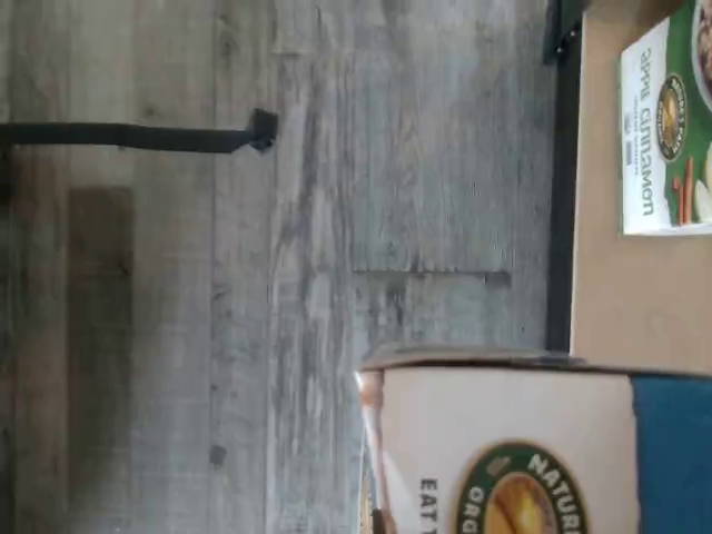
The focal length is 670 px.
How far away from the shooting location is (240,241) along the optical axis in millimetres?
558

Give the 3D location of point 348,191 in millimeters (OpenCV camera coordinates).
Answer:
(-14, -72, 556)

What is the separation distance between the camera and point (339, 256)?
1.822ft

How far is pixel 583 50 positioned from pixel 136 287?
0.392 metres

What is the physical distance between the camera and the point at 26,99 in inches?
22.30

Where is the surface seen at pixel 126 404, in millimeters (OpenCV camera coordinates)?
(-199, 104, 562)

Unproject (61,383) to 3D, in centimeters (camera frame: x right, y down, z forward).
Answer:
(-25.3, 8.7, 56.4)

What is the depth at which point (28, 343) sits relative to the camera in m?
0.565

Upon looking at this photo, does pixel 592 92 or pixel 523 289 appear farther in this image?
pixel 523 289

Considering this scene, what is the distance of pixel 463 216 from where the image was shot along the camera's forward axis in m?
0.554

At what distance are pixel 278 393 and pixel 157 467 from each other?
0.388ft

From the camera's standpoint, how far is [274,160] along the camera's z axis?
558 millimetres

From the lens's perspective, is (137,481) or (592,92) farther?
(137,481)

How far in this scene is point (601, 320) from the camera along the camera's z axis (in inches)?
18.72

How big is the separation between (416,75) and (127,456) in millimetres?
397

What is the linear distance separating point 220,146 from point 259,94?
5.4 centimetres

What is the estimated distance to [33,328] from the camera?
0.565m

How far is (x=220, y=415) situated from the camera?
55.8cm

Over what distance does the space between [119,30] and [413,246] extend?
0.304m

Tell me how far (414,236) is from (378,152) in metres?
0.075
